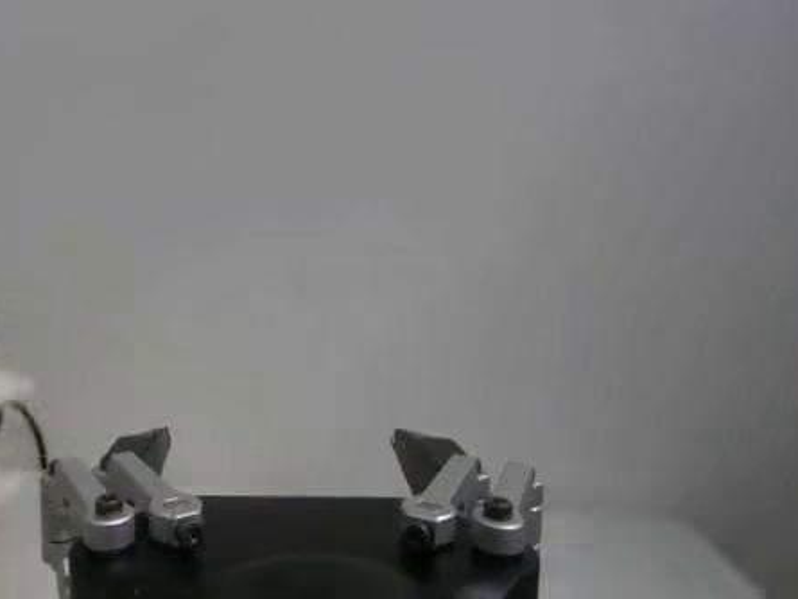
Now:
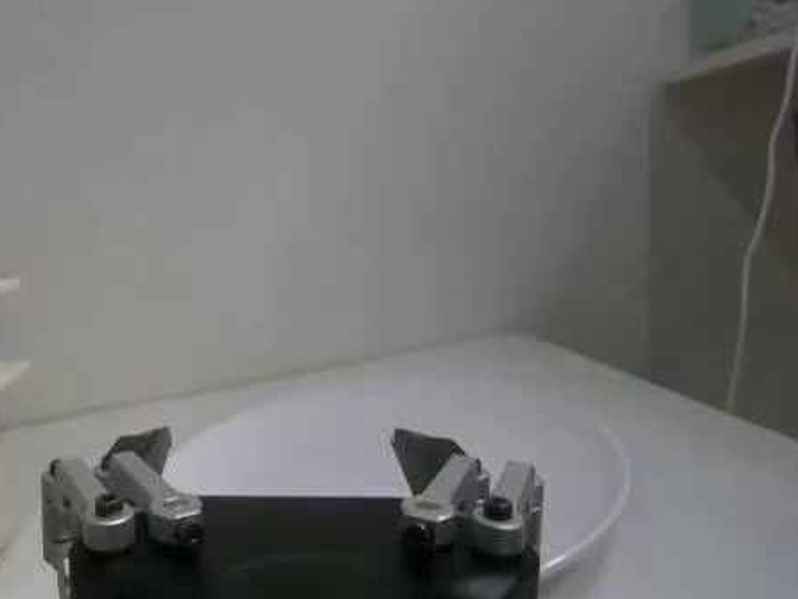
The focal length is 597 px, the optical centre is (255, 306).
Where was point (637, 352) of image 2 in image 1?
out of view
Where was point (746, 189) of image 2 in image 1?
out of view
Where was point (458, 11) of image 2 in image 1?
[715, 124]
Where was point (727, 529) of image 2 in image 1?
out of view
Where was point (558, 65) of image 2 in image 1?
out of view
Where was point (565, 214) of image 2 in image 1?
out of view
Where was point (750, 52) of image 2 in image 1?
out of view
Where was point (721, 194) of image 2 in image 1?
out of view
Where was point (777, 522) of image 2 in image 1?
out of view
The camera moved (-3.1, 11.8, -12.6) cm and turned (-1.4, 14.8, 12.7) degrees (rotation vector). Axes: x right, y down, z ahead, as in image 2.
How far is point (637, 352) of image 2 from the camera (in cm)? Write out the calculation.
Same point in image 1: out of view, so can't triangulate
Depth by eye ≈ 90.9 cm
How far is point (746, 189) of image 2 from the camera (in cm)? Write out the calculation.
Same point in image 1: out of view, so can't triangulate
Depth by eye ≈ 90.1 cm
